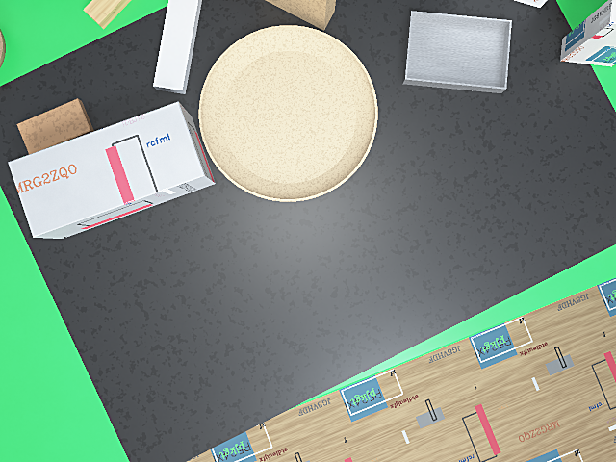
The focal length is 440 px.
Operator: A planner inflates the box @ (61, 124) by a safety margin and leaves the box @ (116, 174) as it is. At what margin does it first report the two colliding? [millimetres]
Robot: 13 millimetres.
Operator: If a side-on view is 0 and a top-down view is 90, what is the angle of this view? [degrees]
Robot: 87 deg.
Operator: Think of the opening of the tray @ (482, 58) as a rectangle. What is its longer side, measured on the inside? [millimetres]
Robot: 89 millimetres.
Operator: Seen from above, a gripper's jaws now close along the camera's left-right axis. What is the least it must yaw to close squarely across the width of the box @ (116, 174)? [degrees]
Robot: 69 deg.
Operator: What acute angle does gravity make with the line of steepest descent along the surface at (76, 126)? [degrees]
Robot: 90 deg.
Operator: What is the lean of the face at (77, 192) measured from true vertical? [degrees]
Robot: 90 deg.
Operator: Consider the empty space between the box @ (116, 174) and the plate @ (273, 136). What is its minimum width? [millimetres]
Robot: 4 millimetres.
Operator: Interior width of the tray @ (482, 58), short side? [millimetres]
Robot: 61 millimetres.
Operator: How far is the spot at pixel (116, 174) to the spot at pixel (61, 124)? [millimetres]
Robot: 92 millimetres.
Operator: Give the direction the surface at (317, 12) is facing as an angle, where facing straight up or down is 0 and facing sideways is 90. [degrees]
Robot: 90 deg.
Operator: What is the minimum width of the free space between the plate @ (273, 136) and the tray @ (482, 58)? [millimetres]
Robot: 31 millimetres.
